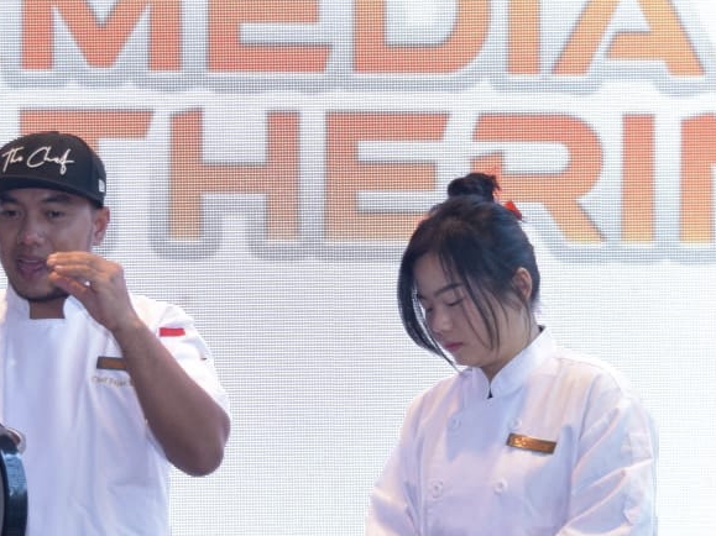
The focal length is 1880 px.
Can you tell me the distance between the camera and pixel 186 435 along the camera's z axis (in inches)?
111

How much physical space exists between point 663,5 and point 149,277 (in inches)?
47.0

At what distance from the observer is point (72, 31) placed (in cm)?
384

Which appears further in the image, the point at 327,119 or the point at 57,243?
the point at 327,119

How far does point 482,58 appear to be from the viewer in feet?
12.7

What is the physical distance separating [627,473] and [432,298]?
0.38 metres

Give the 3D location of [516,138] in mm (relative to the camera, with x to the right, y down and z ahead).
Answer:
(324, -265, 3874)

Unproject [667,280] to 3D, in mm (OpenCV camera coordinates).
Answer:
(631, 27, 3864)

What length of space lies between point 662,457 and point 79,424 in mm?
1415

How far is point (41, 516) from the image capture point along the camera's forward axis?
2874mm

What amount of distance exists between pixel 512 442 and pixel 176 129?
1373 millimetres

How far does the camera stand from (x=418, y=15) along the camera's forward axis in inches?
152

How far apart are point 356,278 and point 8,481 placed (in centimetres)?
178

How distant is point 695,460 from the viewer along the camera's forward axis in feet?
12.6

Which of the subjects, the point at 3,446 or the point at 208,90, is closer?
the point at 3,446

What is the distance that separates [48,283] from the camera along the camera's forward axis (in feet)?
9.49

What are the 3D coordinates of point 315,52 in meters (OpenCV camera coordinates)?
(-0.09, -0.44, 3.86)

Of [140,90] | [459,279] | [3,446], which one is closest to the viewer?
[3,446]

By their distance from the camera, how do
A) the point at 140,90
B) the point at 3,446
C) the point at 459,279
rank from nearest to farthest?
the point at 3,446, the point at 459,279, the point at 140,90

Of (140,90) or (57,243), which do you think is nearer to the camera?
(57,243)

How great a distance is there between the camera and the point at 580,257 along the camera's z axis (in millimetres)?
3867

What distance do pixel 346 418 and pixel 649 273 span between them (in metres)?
0.69

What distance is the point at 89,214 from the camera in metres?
2.94
